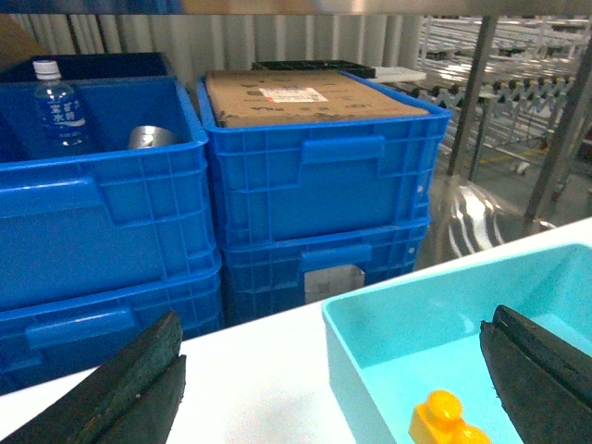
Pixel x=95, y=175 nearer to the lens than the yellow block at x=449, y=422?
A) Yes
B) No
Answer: B)
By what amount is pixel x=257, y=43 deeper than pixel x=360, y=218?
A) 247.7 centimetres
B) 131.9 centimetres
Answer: B)
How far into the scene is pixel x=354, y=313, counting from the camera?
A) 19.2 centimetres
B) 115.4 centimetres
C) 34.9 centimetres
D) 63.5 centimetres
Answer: C)
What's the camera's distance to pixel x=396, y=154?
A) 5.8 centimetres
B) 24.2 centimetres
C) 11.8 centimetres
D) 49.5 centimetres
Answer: D)
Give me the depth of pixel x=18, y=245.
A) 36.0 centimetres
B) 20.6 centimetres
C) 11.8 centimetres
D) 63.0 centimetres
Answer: A)
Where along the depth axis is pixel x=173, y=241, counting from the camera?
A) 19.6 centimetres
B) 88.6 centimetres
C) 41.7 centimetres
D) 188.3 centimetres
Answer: C)
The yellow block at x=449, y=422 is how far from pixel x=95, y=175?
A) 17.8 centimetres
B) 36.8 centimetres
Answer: B)
